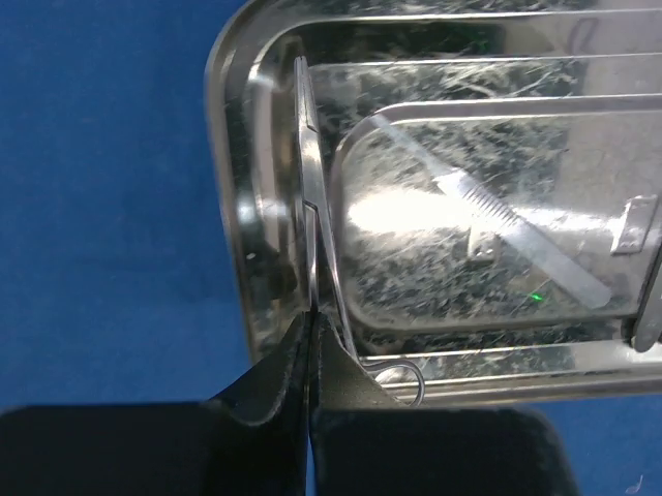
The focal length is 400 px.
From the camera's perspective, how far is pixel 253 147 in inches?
5.14

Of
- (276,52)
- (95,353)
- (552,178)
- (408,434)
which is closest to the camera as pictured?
(408,434)

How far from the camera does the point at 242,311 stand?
0.157 m

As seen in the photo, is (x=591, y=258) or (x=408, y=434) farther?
(x=591, y=258)

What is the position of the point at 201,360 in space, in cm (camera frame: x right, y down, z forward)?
(-5.9, 4.7, 17.2)

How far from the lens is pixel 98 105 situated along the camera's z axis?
0.409 ft

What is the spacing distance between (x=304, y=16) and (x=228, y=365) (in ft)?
0.449

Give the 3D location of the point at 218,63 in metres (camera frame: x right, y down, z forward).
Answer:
(-0.035, -0.056, 0.118)

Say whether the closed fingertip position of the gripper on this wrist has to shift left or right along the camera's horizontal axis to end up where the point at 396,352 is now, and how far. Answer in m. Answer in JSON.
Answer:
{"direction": "right", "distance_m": 0.034}

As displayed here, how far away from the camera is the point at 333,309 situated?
0.523 feet

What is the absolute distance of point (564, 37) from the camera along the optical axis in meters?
0.122

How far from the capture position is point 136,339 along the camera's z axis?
0.166 meters

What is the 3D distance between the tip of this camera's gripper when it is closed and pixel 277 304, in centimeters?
2.0

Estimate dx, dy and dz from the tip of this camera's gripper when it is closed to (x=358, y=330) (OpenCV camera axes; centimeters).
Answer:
(1.7, 0.8, 2.0)

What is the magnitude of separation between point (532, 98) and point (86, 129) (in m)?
0.144

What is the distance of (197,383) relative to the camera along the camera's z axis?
17.8cm

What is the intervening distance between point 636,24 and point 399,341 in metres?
0.135

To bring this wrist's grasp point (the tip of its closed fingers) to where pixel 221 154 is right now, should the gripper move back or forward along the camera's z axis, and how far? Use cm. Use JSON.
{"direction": "back", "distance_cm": 1.8}

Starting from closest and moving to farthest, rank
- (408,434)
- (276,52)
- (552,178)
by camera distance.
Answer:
(408,434), (276,52), (552,178)

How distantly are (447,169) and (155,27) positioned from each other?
10.0cm

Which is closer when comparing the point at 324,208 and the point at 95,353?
the point at 324,208

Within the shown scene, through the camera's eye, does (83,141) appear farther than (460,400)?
No

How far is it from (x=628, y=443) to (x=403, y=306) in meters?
0.160

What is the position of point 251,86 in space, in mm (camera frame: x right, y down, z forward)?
(-26, -50, 122)

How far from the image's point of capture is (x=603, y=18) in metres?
0.120

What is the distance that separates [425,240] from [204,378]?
113 mm

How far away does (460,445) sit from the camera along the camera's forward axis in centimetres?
3.1
